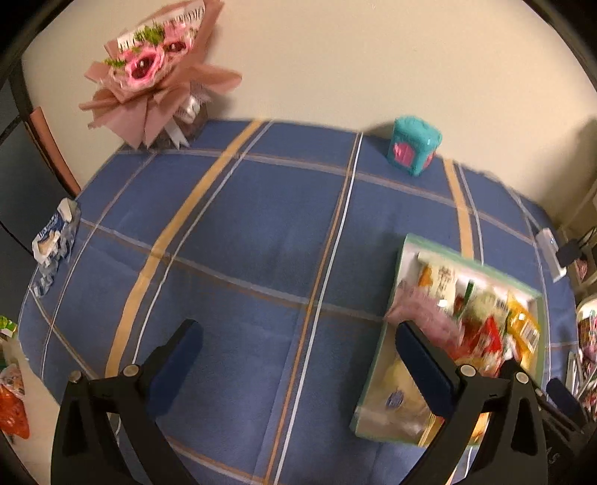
How far back from the lens is the spot at (400, 109)? Report lengths in inches. Answer in a sentence.
In this image, the depth of the spot at (400, 109) is roughly 14.2 inches.

The spot at (445, 173) is how far from the camera? Report lengths in inches. Answer in a sentence.
Seen from the camera, the spot at (445, 173) lies at a depth of 14.7 inches.

From the viewpoint of this shot, is the spot at (224, 83) under 6 inches away?
nope

Which one is closer to the lens, the spot at (270, 418) or the spot at (178, 312), in this image? Answer in a sentence.
Looking at the spot at (270, 418) and the spot at (178, 312), the camera sits closer to the spot at (270, 418).

Between the spot at (169, 376) and the spot at (394, 130), which is further from where the shot was taken? Answer in a sentence.
In this photo, of the spot at (394, 130) and the spot at (169, 376), the more distant one is the spot at (394, 130).

